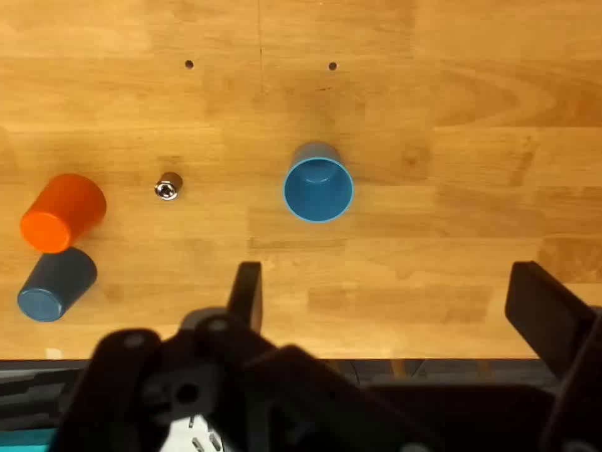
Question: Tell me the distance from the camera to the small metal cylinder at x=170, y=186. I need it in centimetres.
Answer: It's 55.0 centimetres away.

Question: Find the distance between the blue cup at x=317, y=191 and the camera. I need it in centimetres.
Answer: Approximately 55.4 centimetres.

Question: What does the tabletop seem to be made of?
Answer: It seems to be made of wood.

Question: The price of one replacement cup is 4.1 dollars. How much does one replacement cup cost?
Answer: One replacement cup costs 4.1 dollars.

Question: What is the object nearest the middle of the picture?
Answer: A cup with a blue inside

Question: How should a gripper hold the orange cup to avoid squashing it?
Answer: Gently, around its sides

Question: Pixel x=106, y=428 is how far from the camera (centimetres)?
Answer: 8.0 centimetres.

